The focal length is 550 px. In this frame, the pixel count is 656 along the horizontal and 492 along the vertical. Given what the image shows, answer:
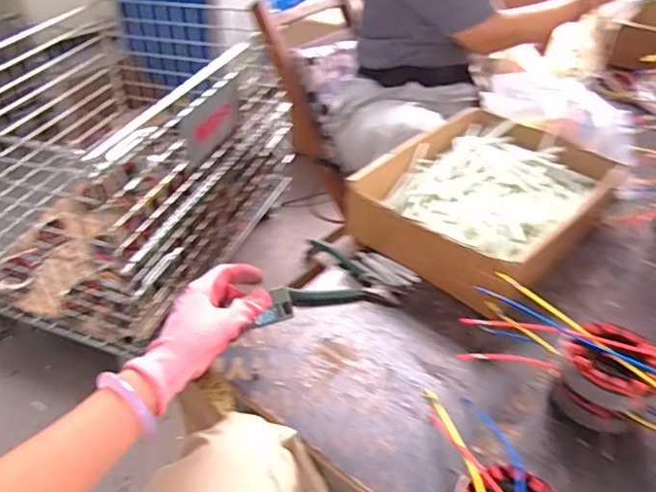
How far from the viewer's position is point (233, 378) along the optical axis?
23.41 inches

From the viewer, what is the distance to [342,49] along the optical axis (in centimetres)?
132.2

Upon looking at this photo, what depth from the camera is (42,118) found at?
147.9cm

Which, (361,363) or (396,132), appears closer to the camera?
(361,363)

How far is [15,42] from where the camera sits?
1.363 metres

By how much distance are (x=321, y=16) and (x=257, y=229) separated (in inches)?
24.80

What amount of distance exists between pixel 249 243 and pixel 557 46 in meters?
0.954

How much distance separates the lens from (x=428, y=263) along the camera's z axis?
0.724 meters

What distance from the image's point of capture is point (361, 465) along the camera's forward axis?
0.525m

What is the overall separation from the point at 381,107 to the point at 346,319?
57.4 centimetres

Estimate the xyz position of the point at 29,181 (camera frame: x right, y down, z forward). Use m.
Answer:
(-0.791, -0.171, 1.386)

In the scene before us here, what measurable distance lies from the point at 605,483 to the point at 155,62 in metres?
1.503

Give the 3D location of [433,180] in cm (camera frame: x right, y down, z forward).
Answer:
(15.0, -9.4, 81.4)

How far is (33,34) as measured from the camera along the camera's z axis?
4.617 ft

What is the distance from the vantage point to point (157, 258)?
1.104 meters

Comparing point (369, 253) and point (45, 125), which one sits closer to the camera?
point (369, 253)

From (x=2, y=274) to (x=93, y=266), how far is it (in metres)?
0.238

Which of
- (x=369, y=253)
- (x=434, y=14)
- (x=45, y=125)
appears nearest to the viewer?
(x=369, y=253)

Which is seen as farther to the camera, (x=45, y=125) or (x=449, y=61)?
(x=45, y=125)

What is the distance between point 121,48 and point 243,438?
1617 mm

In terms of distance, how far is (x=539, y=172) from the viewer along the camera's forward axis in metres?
0.816

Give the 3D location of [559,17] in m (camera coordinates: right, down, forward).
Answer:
(0.445, -0.444, 1.122)

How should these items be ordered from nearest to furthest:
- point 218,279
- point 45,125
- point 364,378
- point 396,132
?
point 218,279, point 364,378, point 396,132, point 45,125
